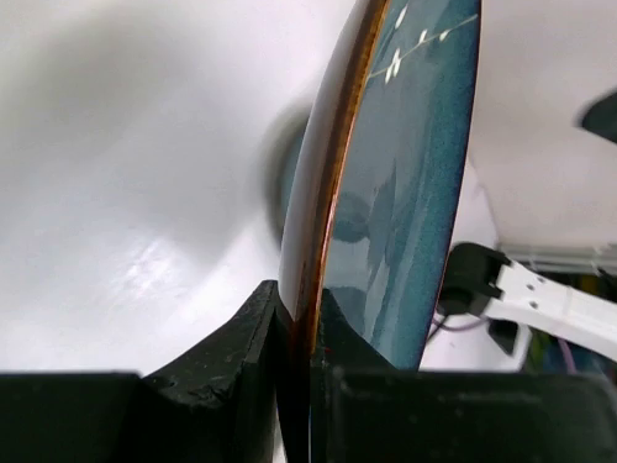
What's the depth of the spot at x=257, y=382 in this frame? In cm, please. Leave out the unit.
9.5
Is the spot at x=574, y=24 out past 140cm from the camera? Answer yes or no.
No
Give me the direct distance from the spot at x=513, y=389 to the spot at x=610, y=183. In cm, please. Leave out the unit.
85.4
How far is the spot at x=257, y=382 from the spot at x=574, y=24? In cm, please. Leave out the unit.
69.1
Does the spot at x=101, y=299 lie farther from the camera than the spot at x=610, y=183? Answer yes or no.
No
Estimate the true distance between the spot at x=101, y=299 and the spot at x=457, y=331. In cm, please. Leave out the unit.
64.8
